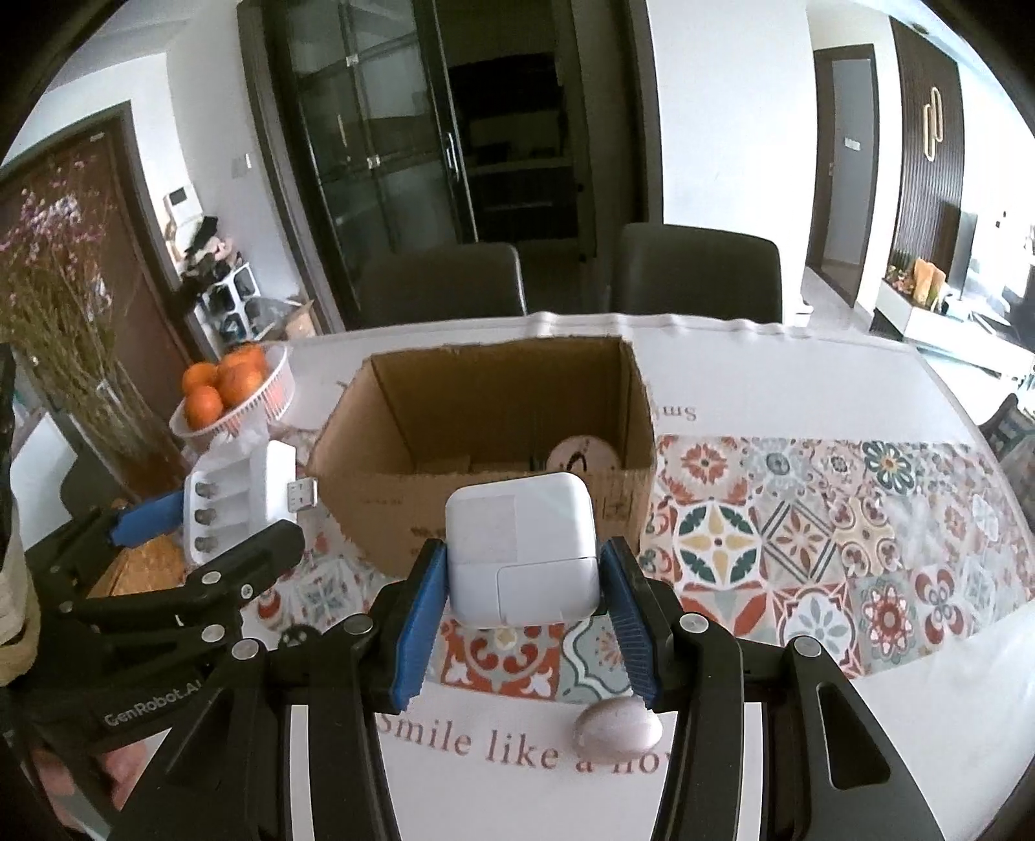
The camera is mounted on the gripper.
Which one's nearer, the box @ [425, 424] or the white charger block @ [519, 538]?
the white charger block
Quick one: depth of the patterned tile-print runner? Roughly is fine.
around 32cm
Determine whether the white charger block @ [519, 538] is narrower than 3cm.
no
